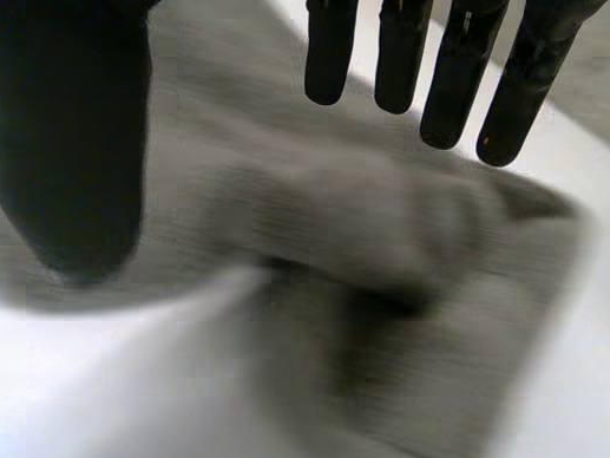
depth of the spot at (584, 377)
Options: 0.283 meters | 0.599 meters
0.283 meters
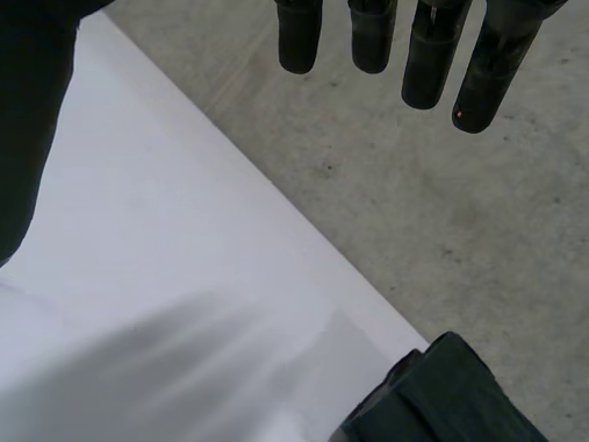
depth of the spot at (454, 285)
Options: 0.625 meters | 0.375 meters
0.625 meters
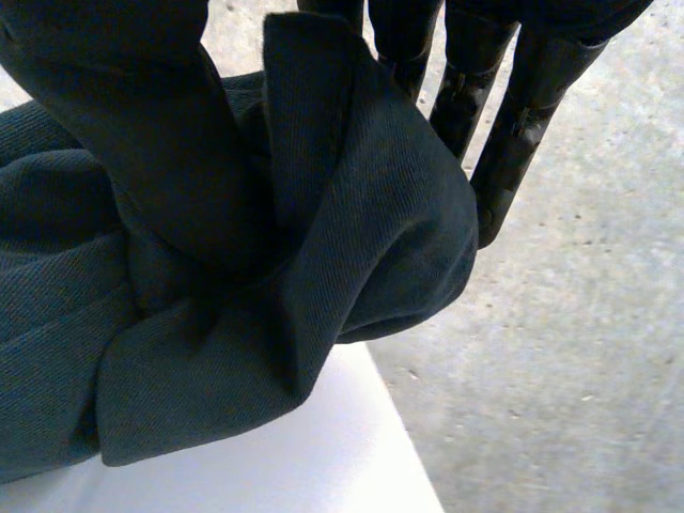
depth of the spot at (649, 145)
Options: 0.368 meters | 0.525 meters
0.525 meters
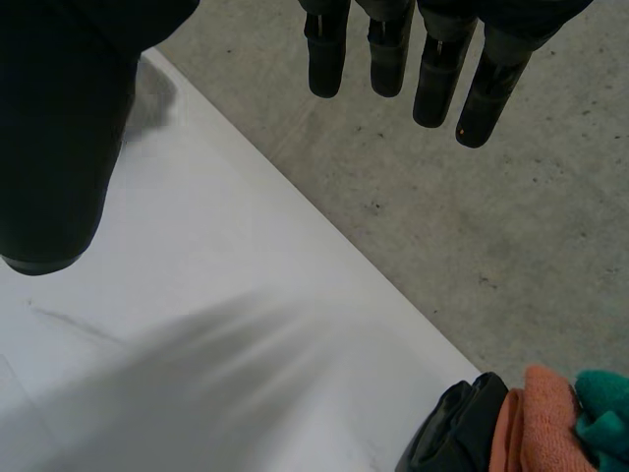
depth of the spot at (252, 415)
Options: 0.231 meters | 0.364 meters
0.231 meters
